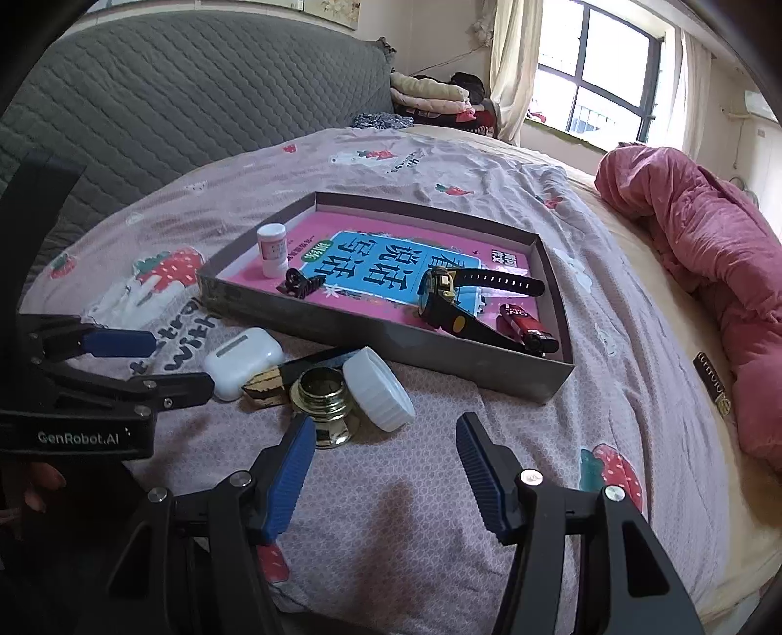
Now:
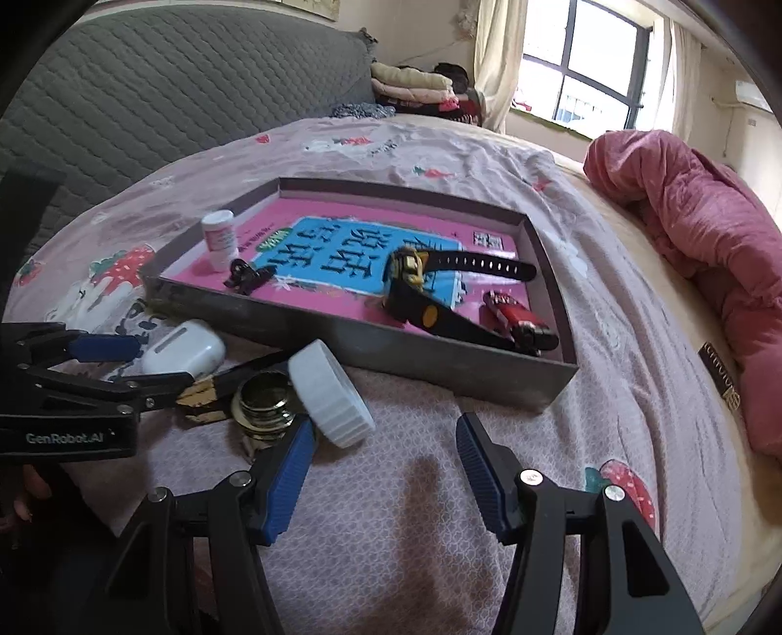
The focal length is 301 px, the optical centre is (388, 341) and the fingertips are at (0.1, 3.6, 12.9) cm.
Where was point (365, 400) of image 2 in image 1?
[407, 390]
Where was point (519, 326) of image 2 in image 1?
[528, 333]
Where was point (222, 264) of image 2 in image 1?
[274, 271]
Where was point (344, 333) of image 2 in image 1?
[392, 334]
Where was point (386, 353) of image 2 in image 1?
[422, 351]
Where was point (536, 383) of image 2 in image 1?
[541, 378]
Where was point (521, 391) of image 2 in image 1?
[529, 384]
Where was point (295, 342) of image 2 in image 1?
[346, 340]
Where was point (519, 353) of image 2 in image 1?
[528, 354]
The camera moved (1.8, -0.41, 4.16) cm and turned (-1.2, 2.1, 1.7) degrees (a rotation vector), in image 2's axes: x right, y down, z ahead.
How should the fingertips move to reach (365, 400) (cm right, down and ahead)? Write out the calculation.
In image 1: (407, 390)
Lens distortion: small
With the camera's turn undone = (407, 390) rotated by (1.2, -2.1, -1.7) degrees = (397, 383)
Disparity in x = 397 − 365 = 32 px
Pixels from centre = 397 − 388 = 9 px
Depth = (focal length × move right − pixels from centre × move ahead) ÷ disparity = (301 × 1.8 − 9 × 4.16) ÷ 32 = (541.8 − 37.44) ÷ 32 = 504.36 ÷ 32 = 15.8 cm
Right of the camera = (x − centre x) × depth ÷ focal length = (365 − 388) × 15.8 ÷ 301 = -1.2 cm
Down from the camera = (y − centre y) × depth ÷ focal length = (400 − 341) × 15.8 ÷ 301 = 3.1 cm
From the fingertips = (right, down, depth) − fingertips = (-1.2, 3.1, 15.8) − (0.1, 3.6, 12.9) = (-1.3, -0.5, 2.9) cm
Would closing now pinch that exact spot? no
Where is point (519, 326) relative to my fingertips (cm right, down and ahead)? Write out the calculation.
In image 1: (528, 333)
Lens distortion: small
With the camera's turn undone = (528, 333) rotated by (1.2, -2.1, -1.7) degrees = (515, 323)
Disparity in x = 515 − 519 = -4 px, too small to triangulate
Depth by eye ≈ 14.2 cm
Right of the camera ≈ 6.7 cm
Down from the camera ≈ -0.8 cm
From the fingertips = (right, down, depth) − fingertips = (6.7, -0.8, 14.2) − (0.1, 3.6, 12.9) = (6.6, -4.4, 1.3) cm
Would closing now pinch that exact spot? no
